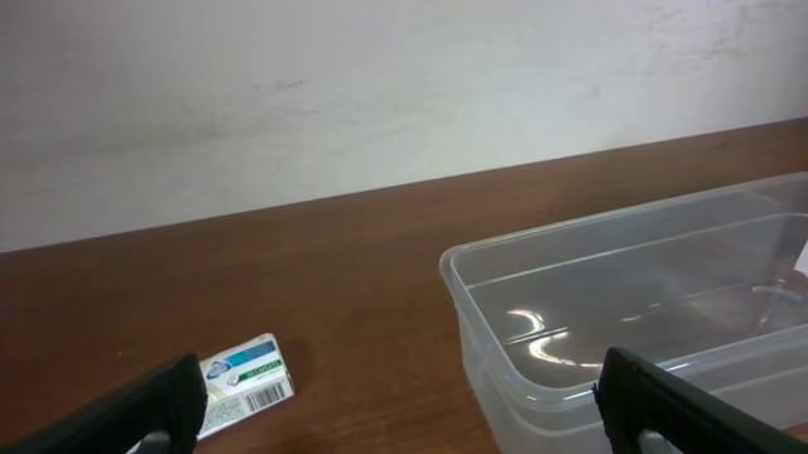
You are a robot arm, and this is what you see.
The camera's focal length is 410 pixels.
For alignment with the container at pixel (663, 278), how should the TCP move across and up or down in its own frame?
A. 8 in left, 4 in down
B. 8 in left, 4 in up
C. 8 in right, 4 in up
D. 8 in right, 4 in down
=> D
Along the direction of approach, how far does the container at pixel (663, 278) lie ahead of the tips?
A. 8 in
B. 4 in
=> A
